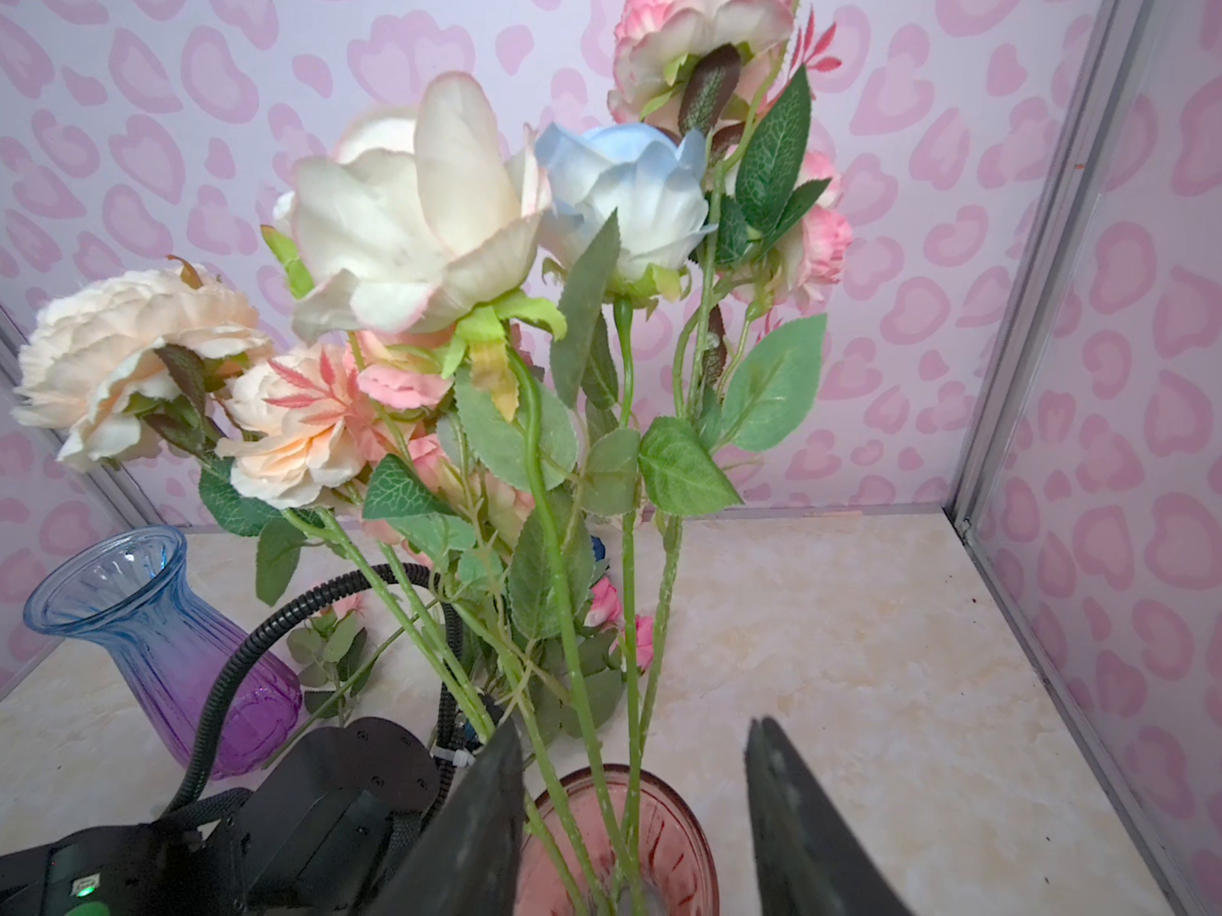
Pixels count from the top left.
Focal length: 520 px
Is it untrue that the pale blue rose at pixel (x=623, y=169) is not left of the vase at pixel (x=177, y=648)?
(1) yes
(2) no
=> 2
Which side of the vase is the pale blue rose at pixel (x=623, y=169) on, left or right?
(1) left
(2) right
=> 2
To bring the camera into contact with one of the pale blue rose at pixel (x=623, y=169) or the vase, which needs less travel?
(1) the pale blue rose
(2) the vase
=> 1
